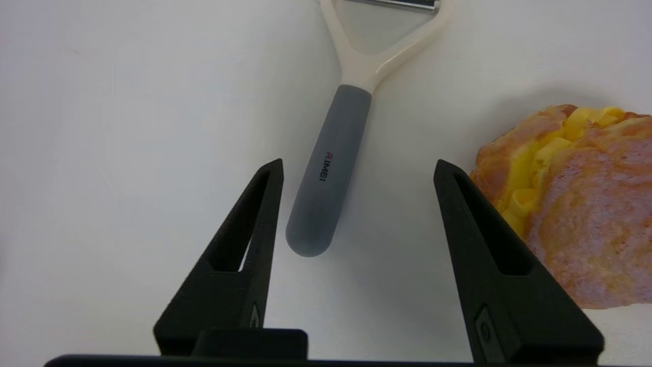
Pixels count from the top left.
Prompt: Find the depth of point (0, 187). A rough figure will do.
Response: Estimated at 9 in.

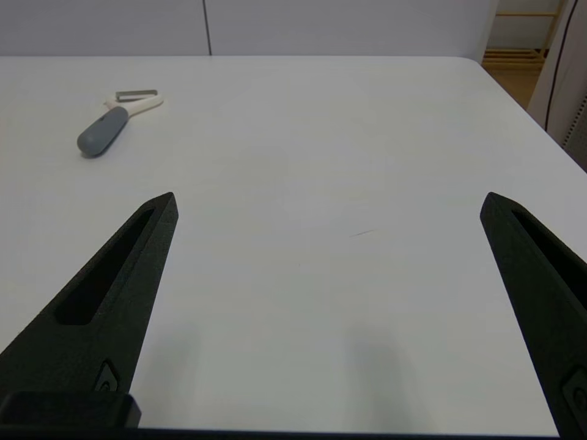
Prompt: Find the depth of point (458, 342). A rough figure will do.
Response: Estimated at 8 in.

